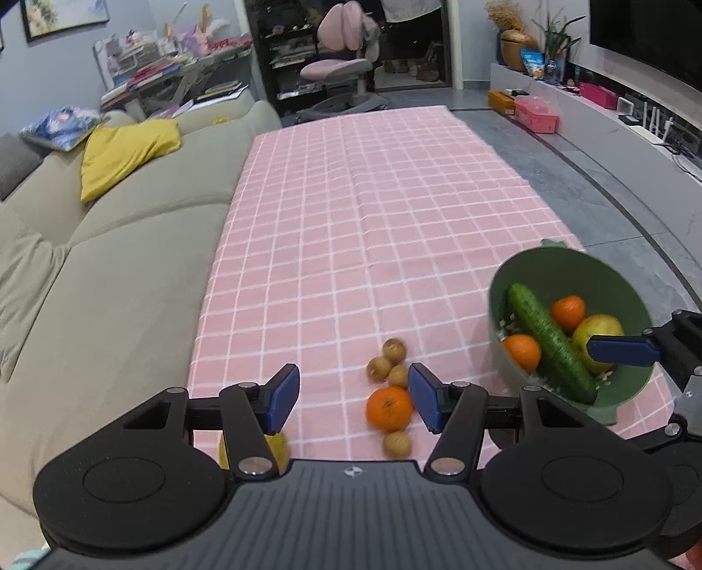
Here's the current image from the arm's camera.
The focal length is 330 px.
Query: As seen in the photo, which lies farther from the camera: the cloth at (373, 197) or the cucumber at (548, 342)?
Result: cloth
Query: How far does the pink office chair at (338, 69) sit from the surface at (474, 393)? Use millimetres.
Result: 2182
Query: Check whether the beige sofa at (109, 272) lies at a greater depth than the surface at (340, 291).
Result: yes
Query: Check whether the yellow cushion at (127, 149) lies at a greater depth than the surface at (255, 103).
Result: no
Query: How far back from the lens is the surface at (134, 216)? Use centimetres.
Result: 71
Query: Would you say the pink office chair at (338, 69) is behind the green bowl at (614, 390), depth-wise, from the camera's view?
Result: yes
